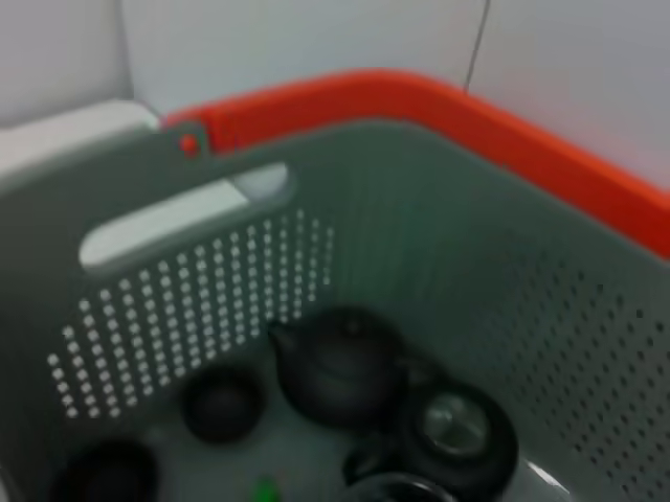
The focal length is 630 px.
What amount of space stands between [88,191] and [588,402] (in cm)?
26.1

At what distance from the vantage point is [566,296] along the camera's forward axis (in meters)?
0.31

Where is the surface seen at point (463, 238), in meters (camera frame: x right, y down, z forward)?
(0.067, -0.008, 0.346)

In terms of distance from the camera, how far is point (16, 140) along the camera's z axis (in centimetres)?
58.0

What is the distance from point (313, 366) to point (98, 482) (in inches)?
5.01

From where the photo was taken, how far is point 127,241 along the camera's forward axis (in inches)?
19.48

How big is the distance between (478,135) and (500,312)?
100mm

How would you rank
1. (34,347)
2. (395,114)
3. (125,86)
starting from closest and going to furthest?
(34,347)
(395,114)
(125,86)

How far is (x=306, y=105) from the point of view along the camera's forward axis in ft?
1.02

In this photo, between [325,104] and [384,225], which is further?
[384,225]

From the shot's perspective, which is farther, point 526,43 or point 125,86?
point 125,86

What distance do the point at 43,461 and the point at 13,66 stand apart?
389 millimetres

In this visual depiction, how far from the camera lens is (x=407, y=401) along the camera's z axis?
36.3cm

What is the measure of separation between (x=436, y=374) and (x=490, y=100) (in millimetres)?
166

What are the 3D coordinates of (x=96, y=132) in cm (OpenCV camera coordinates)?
(-23.1, -11.5, 60.3)

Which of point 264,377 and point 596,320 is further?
point 264,377

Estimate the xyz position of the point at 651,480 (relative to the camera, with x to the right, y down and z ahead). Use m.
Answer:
(0.155, 0.113, 0.319)

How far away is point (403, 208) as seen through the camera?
365 millimetres

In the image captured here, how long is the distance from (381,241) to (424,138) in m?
0.08

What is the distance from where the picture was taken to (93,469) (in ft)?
1.11

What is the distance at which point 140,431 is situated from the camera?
14.52 inches

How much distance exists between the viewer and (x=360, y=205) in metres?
0.37

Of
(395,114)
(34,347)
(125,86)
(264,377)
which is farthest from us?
(125,86)
